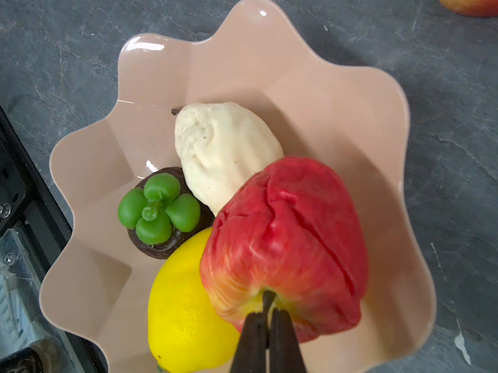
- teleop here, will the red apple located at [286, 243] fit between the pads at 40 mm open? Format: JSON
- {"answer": false}
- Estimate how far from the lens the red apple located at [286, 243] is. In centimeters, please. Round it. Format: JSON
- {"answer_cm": 9}
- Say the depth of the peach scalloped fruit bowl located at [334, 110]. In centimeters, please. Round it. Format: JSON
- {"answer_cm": 17}
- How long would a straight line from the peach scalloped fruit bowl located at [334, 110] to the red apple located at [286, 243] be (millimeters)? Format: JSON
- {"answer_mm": 100}
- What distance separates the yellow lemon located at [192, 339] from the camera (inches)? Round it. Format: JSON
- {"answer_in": 6}
